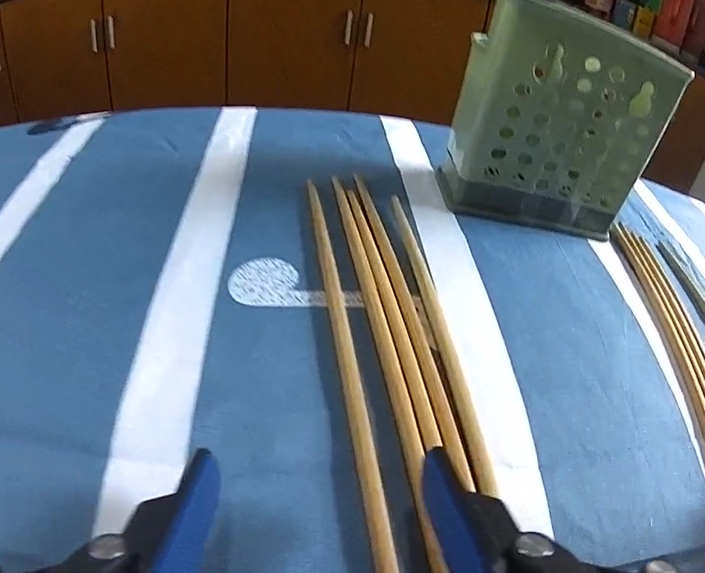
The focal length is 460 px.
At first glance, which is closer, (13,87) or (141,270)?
(141,270)

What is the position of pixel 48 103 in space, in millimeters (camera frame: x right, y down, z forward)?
(-992, -657, 1197)

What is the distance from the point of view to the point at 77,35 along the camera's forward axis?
42.03 inches

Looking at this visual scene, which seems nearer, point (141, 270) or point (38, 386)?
point (38, 386)

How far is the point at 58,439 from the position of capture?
135 mm

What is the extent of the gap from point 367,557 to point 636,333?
201 millimetres

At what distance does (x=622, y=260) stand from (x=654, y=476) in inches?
6.80

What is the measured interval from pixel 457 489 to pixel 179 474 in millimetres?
93

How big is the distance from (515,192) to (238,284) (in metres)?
0.18

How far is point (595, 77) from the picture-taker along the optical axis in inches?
8.48

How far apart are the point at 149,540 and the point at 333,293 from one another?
0.15m

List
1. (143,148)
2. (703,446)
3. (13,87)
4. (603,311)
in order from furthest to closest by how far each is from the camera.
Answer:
(13,87), (143,148), (603,311), (703,446)

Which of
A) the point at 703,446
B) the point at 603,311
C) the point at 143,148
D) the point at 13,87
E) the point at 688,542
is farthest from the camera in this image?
the point at 13,87

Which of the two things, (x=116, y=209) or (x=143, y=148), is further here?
(x=143, y=148)

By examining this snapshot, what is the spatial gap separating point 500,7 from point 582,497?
238mm

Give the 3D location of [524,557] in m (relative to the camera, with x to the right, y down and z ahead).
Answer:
(0.033, 0.048, 0.069)

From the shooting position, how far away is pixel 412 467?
0.15 meters

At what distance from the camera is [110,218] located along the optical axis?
0.765ft

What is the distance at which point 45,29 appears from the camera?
1021 mm

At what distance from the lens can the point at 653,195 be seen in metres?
0.41

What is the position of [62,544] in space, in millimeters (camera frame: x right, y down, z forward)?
(-93, 80, 107)

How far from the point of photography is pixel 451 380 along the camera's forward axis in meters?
0.18

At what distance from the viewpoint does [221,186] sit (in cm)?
27.0
